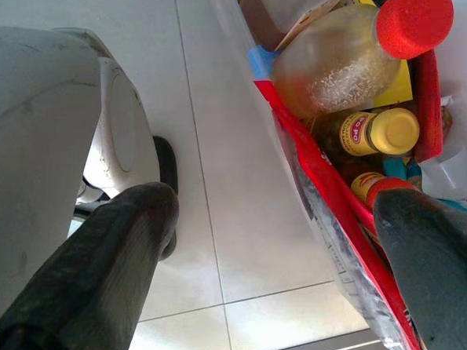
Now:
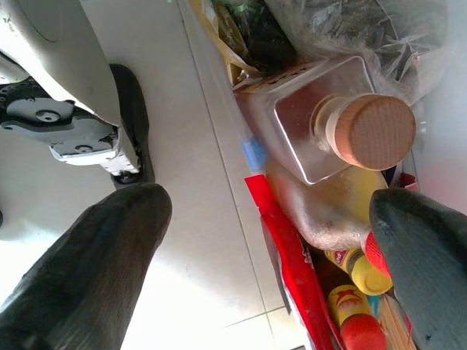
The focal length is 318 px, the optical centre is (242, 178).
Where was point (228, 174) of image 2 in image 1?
[199, 149]
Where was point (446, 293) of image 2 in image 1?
on the gripper
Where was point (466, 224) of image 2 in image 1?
on the gripper
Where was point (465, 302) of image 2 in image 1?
on the gripper
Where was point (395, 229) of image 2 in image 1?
on the gripper
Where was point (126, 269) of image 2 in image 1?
on the gripper
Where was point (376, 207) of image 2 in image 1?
on the gripper
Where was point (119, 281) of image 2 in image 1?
on the gripper
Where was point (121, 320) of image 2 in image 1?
on the gripper
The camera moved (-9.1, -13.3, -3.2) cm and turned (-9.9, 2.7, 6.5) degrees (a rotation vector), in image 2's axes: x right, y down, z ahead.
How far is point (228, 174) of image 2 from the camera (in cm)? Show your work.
Same point in image 1: (199, 149)
Lens distortion: small
Without the rotation = (199, 149) rotated by (9.9, -2.7, -6.5) degrees = (176, 98)
Disparity in y = 98 − 174 = -76 px
Pixels from centre = 98 − 178 = -80 px
Depth = (focal length × move down − pixels from centre × move ahead) / disparity = (318 × (-13.3) − (-80) × (-3.2)) / (-76) = (-4229.4 − 256) / (-76) = -4485.4 / (-76) = 59.0 cm
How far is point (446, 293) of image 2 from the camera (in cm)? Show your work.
Same point in image 1: it moves with the camera, so can't triangulate
Depth ≈ 6.7 cm
